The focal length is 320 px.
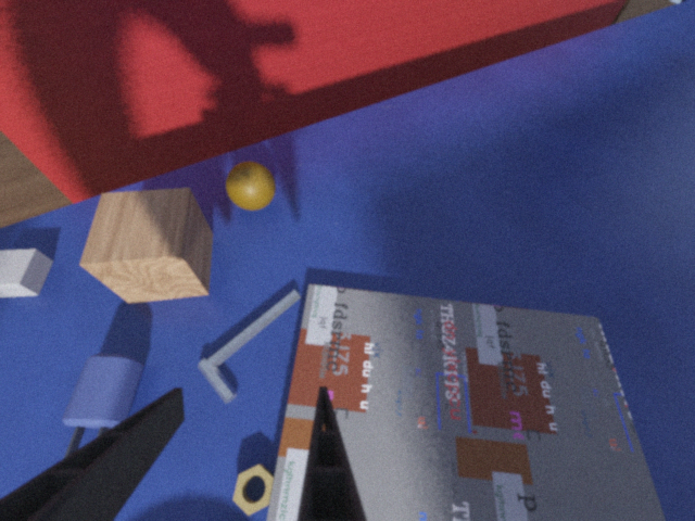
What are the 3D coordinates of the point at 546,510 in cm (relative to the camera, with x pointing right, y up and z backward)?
(10.7, -13.4, -17.2)

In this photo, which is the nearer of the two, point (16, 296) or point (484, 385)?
point (484, 385)

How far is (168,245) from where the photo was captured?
7.57 inches

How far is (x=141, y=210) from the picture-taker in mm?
205

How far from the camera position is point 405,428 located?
188 millimetres

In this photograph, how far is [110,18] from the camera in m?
0.432

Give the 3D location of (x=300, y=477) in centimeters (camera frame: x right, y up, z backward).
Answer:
(-2.5, -11.7, -17.2)

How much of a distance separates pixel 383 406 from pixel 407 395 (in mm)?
16

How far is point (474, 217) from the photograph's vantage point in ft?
0.957

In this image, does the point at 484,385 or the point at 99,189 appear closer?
the point at 484,385

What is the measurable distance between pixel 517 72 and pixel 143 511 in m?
0.575

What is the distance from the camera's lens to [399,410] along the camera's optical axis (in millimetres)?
192

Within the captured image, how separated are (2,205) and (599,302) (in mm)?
1931

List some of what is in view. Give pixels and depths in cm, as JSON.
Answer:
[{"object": "book", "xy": [464, 411], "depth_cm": 19.5}, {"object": "block", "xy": [150, 245], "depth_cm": 19.1}, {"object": "charger", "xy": [102, 394], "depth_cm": 17.3}, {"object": "nut", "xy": [241, 488], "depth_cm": 16.9}, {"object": "hex key", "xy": [236, 344], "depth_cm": 21.1}, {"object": "ball", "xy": [250, 186], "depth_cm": 24.8}]

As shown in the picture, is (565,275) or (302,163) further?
(302,163)

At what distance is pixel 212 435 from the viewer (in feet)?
0.623

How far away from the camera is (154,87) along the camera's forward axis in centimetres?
52.1

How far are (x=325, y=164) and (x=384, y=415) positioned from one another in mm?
229
